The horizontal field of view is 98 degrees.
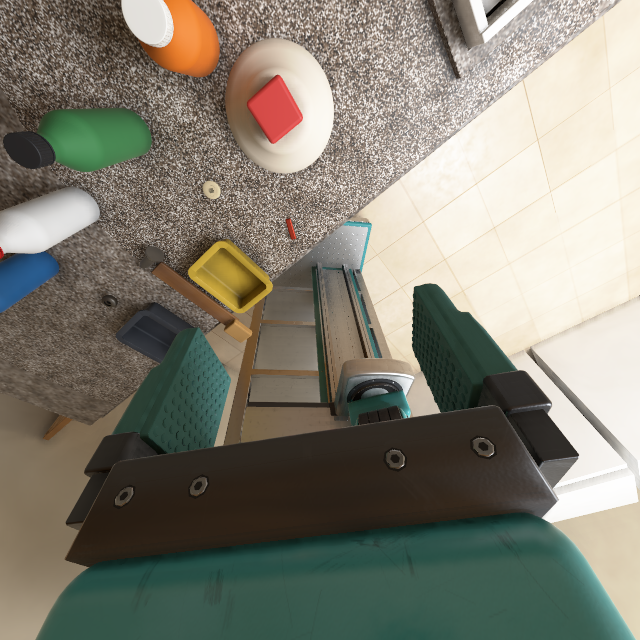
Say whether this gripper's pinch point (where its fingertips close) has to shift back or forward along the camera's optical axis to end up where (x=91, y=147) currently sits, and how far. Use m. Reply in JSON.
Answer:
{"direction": "forward", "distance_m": 0.204}

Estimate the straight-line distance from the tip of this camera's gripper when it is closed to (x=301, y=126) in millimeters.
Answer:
434

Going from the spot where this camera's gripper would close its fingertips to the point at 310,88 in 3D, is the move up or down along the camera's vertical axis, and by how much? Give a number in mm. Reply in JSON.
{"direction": "up", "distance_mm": 358}

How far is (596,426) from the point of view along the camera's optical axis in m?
1.848

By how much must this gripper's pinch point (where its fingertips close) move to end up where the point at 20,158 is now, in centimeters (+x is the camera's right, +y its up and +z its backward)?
(-30.4, 17.5, -15.1)

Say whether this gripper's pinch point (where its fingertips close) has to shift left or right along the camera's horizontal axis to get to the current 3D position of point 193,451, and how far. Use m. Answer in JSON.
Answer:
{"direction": "left", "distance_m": 0.027}

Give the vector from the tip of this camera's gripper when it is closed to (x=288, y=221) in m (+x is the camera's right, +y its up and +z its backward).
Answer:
(-0.060, 0.209, -0.428)

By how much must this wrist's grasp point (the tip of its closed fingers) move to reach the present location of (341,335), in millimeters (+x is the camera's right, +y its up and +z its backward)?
(87, -52, -934)

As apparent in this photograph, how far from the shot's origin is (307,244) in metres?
0.598

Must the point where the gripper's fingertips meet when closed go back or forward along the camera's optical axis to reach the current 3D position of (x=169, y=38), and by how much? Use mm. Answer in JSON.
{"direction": "forward", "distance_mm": 163}

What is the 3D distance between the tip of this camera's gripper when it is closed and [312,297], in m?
1.202

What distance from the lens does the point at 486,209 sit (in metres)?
1.505

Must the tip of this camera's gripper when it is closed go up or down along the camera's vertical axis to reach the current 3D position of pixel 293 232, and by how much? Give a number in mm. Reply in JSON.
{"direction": "up", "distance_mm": 191}

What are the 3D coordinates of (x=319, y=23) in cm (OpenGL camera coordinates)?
(-0.1, 42.5, -39.4)

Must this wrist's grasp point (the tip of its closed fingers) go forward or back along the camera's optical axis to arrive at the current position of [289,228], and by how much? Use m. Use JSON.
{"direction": "forward", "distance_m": 0.437}

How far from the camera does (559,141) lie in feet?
4.337

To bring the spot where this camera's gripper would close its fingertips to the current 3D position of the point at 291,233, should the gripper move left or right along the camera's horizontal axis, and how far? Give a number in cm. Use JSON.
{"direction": "left", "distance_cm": 5.6}

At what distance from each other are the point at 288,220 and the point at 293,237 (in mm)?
37
